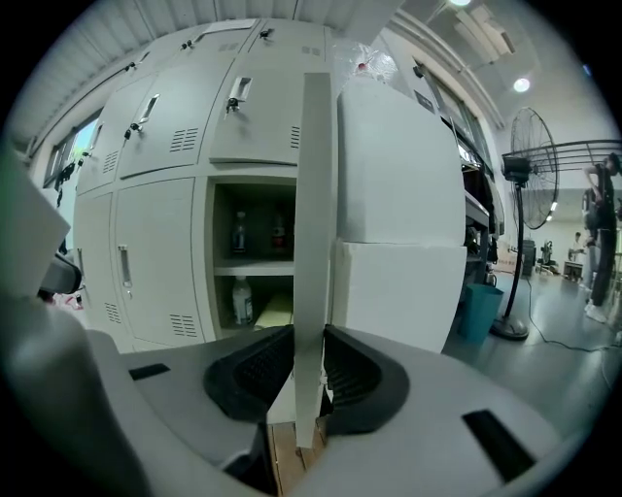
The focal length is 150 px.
<question>Using depth, how far is the spot at pixel (405, 278) from the spot at pixel (301, 281)? (Unit: cm)</question>
<answer>33.3</answer>
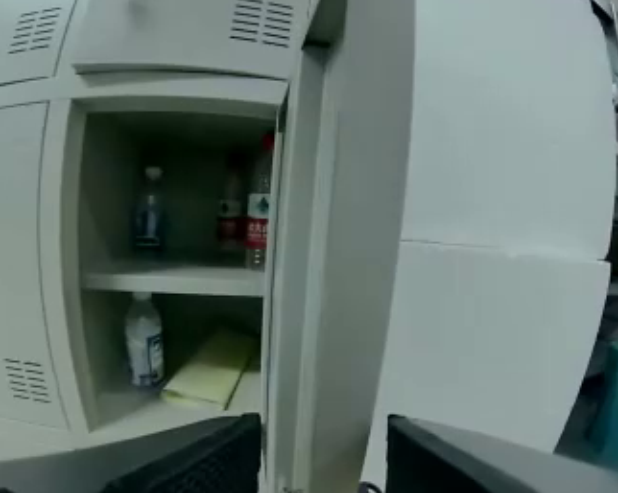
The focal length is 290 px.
<question>Using depth, how far is the spot at pixel (240, 403) from the spot at pixel (190, 390)? (Unit: cm)</question>
<answer>8.4</answer>
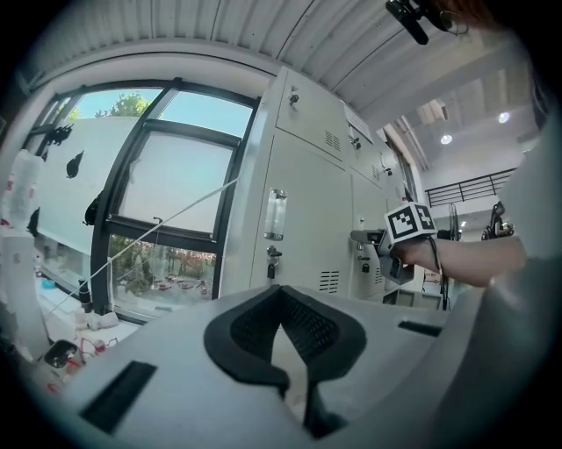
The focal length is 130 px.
<question>Using depth, how far is the spot at pixel (180, 239) from the spot at pixel (303, 117)? (Unit: cm)</question>
<answer>94.7</answer>
